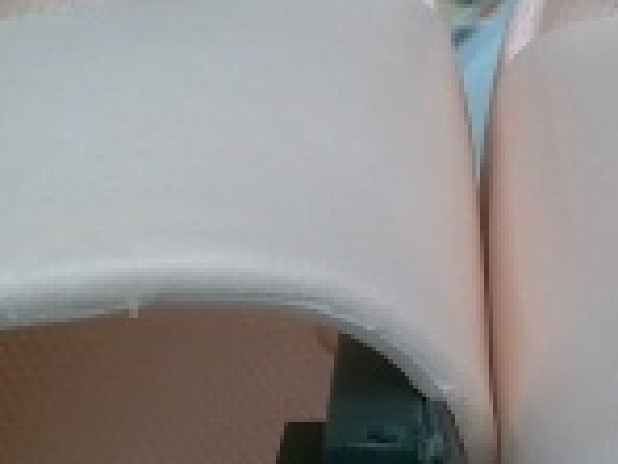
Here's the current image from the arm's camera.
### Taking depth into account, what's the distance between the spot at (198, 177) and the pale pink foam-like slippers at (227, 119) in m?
0.009

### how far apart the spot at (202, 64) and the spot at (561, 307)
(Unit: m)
0.046

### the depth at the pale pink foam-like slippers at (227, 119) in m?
0.094

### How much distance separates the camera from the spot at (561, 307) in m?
0.085

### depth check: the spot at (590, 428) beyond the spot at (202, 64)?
No.

